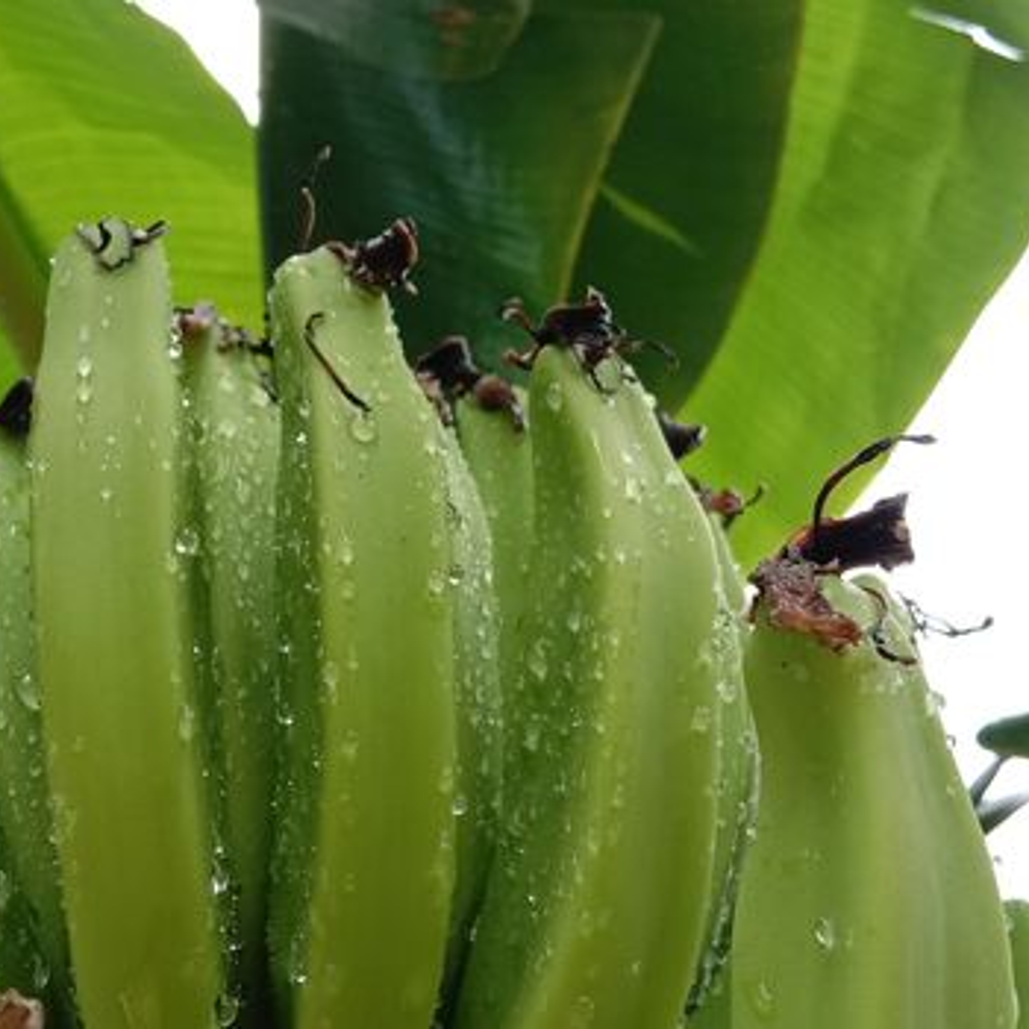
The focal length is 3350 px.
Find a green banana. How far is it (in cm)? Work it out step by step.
Position in the image: (239, 601)
Edges: (204, 307), (257, 1012)
Apparent size = √((257 - 204)² + (1012 - 307)²) = 707 px
True size ≈ 13.5 cm
Depth = focal length × true size / apparent size = 3350 × 13.5 / 707 = 64.0 cm
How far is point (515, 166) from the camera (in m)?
0.842
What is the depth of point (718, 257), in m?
0.906
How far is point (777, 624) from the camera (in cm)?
60.9
